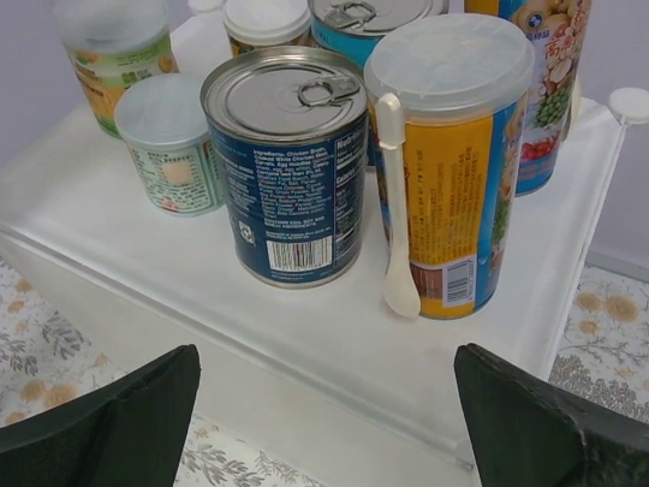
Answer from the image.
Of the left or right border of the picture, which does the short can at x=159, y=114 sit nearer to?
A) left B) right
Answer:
A
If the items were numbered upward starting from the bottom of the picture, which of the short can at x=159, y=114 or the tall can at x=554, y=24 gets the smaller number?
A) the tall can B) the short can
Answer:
B
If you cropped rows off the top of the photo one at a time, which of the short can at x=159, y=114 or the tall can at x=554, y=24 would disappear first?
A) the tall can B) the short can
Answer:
A
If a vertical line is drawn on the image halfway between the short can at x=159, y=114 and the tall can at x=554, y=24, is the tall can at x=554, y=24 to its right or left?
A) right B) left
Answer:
A
